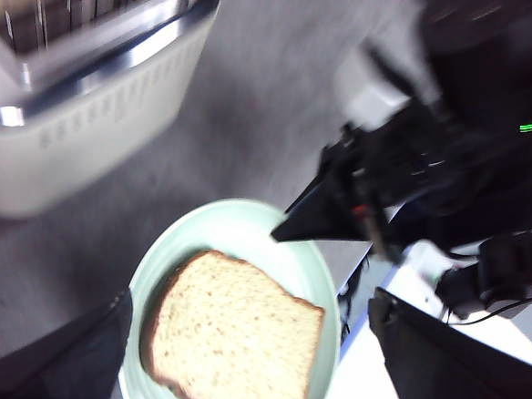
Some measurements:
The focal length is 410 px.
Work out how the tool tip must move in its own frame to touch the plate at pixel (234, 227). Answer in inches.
Using the gripper's own axes, the move from the fingertips to the plate at pixel (234, 227) is 0.6 inches to the left, 2.0 inches down and 7.6 inches forward.
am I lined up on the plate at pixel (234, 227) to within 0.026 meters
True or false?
False.
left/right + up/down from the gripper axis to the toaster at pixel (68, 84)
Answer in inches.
It's 4.9 inches to the left and 2.3 inches up in the gripper's frame.
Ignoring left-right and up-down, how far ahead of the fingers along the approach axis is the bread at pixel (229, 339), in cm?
About 11.5 centimeters.
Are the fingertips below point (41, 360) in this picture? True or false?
False.
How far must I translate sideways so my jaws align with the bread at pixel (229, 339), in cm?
Estimate: 1.6 centimeters to the left.
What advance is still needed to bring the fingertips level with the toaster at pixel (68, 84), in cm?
Close to 17.9 centimeters.
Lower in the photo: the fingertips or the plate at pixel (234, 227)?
The fingertips are lower in the photo.
